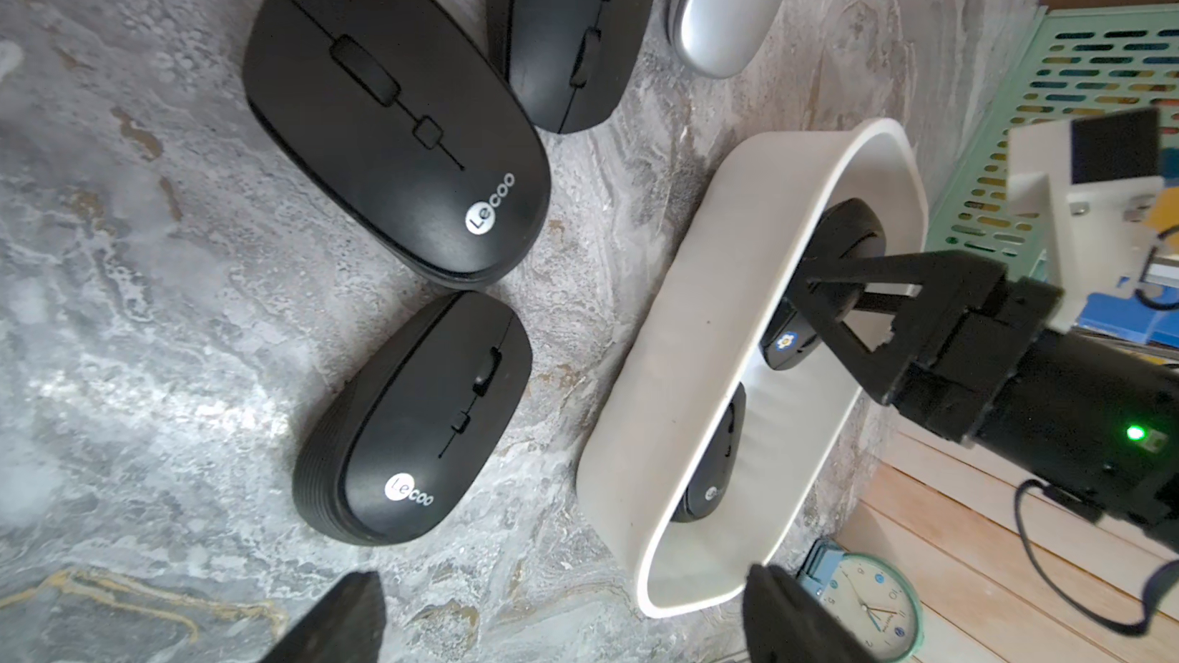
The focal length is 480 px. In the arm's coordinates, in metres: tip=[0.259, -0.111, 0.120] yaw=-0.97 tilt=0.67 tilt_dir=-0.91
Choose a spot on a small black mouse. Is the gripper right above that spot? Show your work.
Small black mouse: pixel (405, 435)
Going straight down, the gripper lands at: (402, 389)
Gap right in the picture: about -0.003 m
Gap up in the picture: about -0.014 m
Picture right, in the arm's axes = (cos(yaw), sin(yaw)) = (cos(-0.97), sin(-0.97)) = (0.565, -0.825)
Picture up, in the arm's axes = (-sin(yaw), cos(yaw)) = (0.825, 0.565)
Move = gap right * picture right + gap up * picture up = -0.003 * (0.565, -0.825) + (-0.014) * (0.825, 0.565) = (-0.013, -0.005) m
New position = tip + move = (0.259, -0.111) + (-0.013, -0.005) = (0.246, -0.116) m
Length of the move = sqrt((-0.013)^2 + (-0.005)^2) = 0.014 m
Lined up (within 0.02 m)? 0.014 < 0.02, so yes
